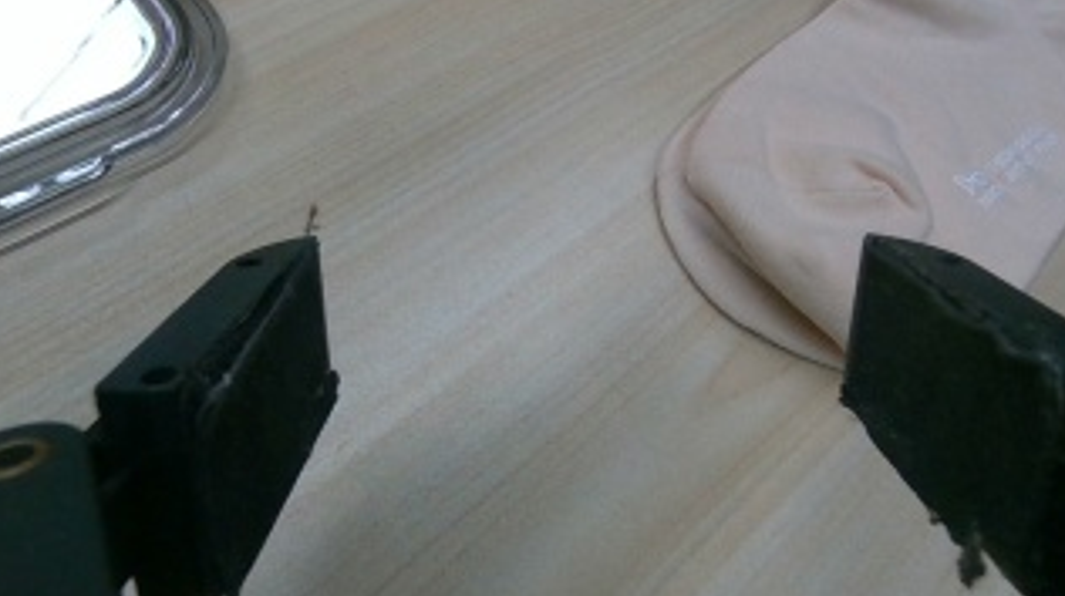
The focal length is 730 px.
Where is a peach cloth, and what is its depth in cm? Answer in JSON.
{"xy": [931, 122], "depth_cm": 20.1}
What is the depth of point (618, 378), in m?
0.143
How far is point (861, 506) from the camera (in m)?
0.137
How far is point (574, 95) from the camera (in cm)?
18.3
